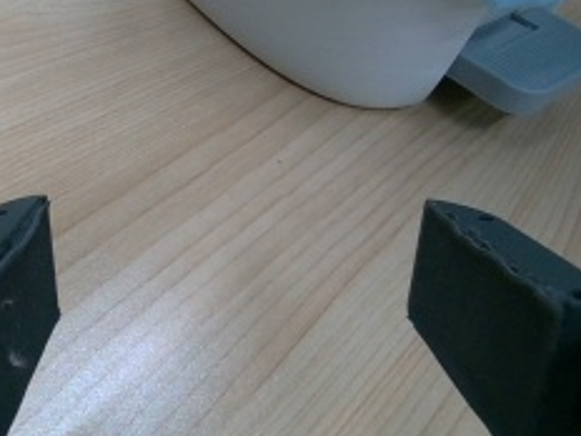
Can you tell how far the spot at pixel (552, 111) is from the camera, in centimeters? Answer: Close to 27 cm.
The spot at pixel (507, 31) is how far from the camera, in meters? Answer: Roughly 0.25 m from the viewpoint.
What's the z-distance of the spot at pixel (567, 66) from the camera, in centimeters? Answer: About 24 cm from the camera.
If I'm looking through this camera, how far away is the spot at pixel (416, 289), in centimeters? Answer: Looks like 12 cm.
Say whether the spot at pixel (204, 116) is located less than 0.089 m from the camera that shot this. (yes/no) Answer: no
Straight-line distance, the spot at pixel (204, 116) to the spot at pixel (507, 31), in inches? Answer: Looks like 5 in.
